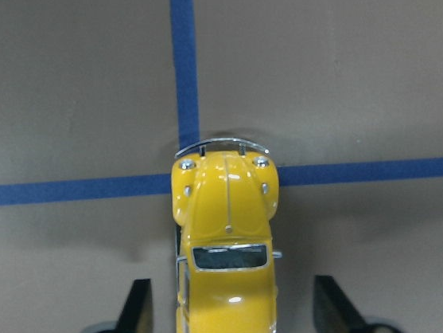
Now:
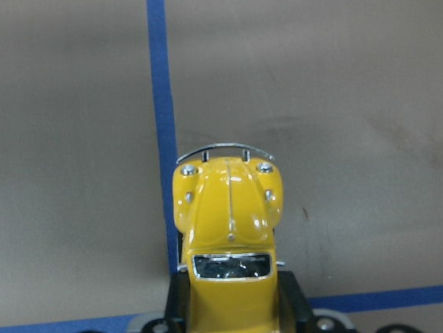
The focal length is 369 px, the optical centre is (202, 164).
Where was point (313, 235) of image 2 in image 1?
[345, 93]
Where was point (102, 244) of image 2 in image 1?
[100, 94]
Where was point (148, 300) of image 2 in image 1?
[154, 161]
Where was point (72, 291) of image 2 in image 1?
[67, 149]
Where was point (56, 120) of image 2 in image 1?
out of view
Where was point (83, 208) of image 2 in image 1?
[76, 50]
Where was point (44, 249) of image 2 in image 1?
[32, 99]
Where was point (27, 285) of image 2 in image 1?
[13, 140]
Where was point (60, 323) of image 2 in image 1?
[53, 184]
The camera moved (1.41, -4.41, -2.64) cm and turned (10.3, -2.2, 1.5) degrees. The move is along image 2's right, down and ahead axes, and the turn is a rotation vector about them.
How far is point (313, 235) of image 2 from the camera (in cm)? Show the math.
Same point in image 1: (345, 93)
Lens distortion: small
Corrected for the turn = (345, 93) rotated by (-10.3, 2.2, -1.5) degrees = (358, 156)
Shift in y = 156 - 235 = -79 px
Pixels from centre = 156 - 164 = -8 px
Depth = (focal length * move down - pixels from centre * move ahead) / shift = (369 * (-4.41) - (-8) * (-2.64)) / (-79) = (-1627.29 - 21.12) / (-79) = -1648.41 / (-79) = 20.9 cm
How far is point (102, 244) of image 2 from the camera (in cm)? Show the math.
Same point in image 1: (100, 94)
Lens distortion: small
Corrected for the turn = (100, 94) rotated by (-10.3, 2.2, -1.5) degrees = (116, 164)
Shift in y = 164 - 244 = -80 px
Pixels from centre = 164 - 164 = 0 px
Depth = (focal length * move down - pixels from centre * move ahead) / shift = (369 * (-4.41) - 0 * (-2.64)) / (-80) = (-1627.29 - 0) / (-80) = -1627.29 / (-80) = 20.3 cm
